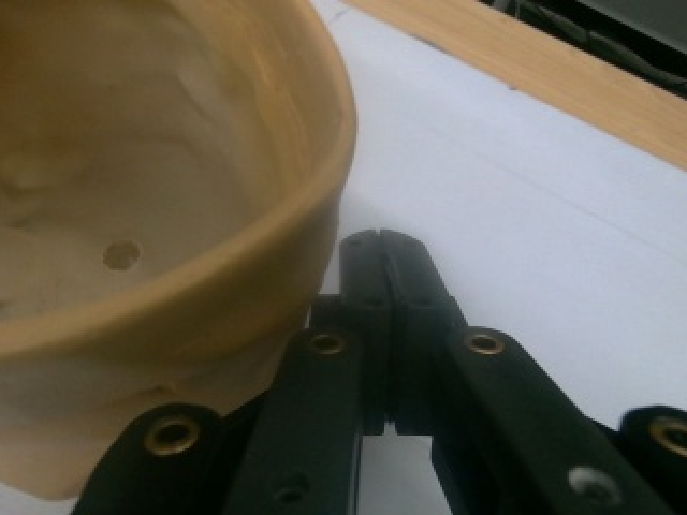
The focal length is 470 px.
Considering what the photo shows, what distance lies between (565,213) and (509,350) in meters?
0.11

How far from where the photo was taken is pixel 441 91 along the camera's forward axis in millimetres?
185

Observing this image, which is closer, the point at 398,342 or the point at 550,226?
the point at 398,342

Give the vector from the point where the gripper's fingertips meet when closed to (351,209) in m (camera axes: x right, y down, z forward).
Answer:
(-0.006, -0.021, 0.030)

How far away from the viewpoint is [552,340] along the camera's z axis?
0.431ft

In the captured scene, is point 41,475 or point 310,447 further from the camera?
point 41,475

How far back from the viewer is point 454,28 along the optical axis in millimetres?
244

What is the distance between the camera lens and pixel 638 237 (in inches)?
6.32

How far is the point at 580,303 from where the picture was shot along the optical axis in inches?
5.53

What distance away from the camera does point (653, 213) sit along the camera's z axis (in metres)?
0.17

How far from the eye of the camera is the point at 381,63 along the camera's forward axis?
0.19 m

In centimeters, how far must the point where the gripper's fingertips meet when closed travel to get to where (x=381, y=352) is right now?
3.5

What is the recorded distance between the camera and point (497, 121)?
18.1 cm

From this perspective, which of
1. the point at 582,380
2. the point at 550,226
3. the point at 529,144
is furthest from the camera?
the point at 529,144

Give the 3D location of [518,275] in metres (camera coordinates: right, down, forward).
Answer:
(0.053, 0.006, 0.142)

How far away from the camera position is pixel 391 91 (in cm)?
17.9

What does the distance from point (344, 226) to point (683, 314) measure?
0.362 ft

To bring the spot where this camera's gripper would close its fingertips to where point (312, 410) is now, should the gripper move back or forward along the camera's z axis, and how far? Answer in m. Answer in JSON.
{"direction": "back", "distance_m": 0.055}

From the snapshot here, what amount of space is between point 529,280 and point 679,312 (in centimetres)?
5.0

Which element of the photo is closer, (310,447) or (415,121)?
(310,447)

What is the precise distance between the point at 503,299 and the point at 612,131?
0.14 metres

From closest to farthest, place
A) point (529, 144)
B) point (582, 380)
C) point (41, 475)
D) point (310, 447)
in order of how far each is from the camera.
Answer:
point (310, 447) < point (41, 475) < point (582, 380) < point (529, 144)

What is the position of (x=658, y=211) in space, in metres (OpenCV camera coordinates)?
(0.114, -0.017, 0.169)

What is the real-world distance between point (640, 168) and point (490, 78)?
69mm

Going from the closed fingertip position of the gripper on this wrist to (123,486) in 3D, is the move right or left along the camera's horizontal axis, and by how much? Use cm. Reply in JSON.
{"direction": "left", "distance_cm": 3.2}

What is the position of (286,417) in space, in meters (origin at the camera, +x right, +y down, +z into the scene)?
(-0.007, 0.020, 0.057)
